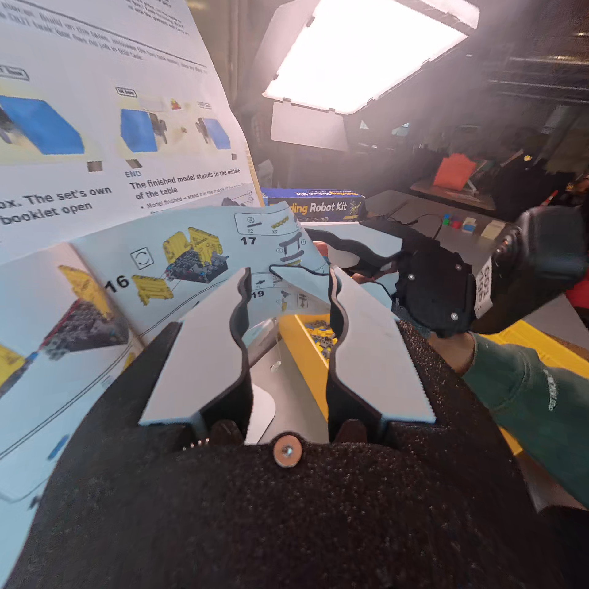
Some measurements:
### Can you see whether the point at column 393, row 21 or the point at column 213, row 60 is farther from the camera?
point at column 213, row 60

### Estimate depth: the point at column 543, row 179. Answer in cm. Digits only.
309.9

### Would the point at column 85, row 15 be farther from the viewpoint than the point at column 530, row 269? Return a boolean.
true

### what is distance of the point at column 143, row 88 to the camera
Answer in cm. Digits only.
17.1

